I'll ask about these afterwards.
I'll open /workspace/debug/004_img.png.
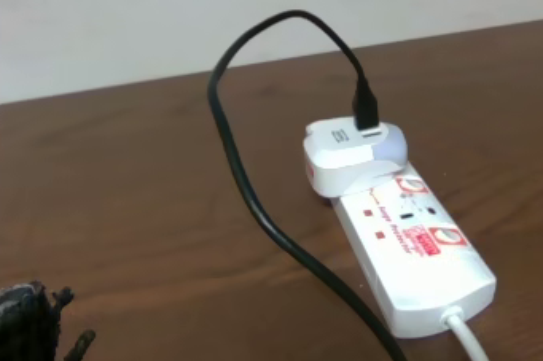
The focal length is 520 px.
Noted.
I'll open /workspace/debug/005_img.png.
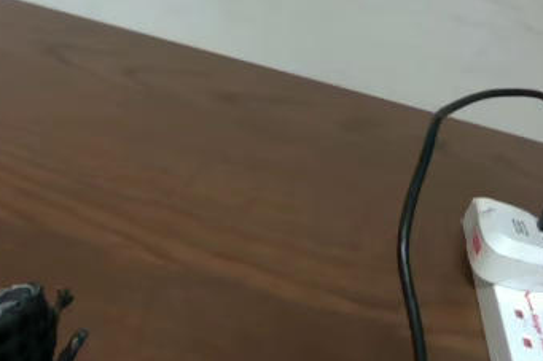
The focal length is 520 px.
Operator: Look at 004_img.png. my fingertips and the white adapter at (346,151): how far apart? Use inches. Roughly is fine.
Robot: 10 inches
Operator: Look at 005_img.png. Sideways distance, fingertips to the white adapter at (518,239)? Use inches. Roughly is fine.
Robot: 5 inches right
